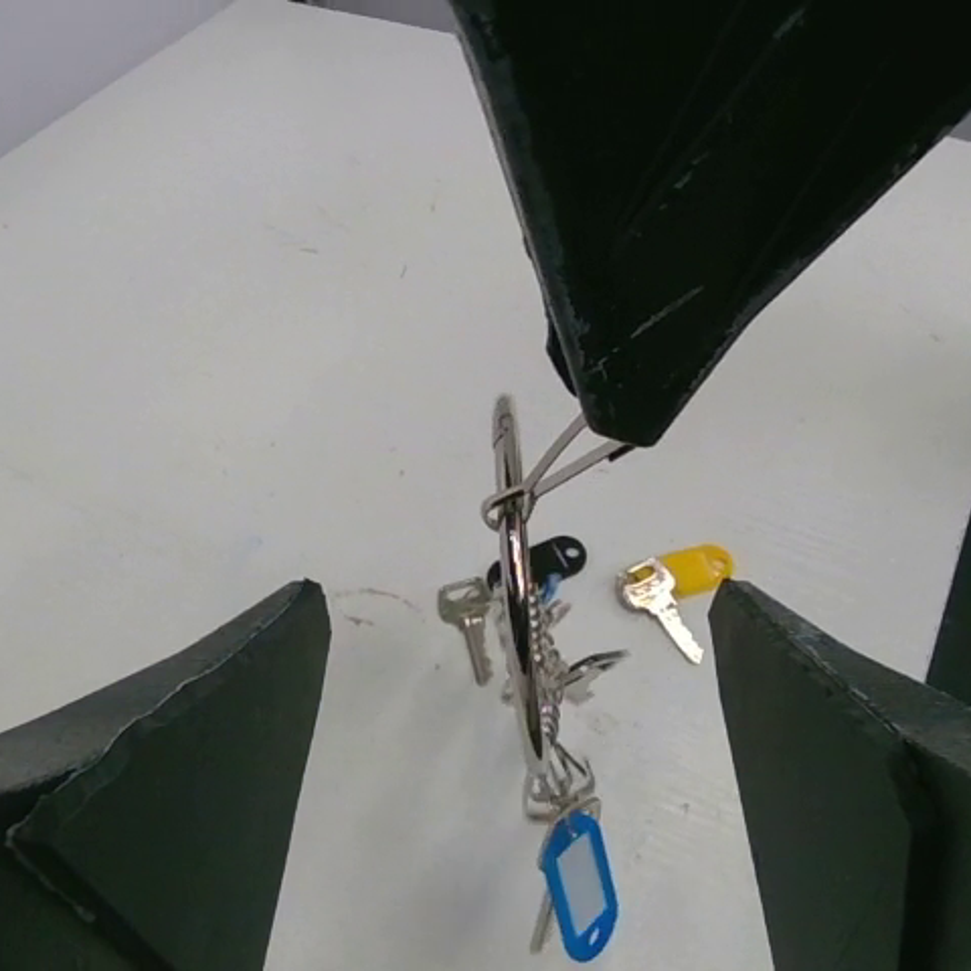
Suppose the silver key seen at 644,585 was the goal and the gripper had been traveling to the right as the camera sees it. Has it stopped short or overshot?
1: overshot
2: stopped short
2
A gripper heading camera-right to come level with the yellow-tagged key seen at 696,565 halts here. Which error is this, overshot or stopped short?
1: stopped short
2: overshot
1
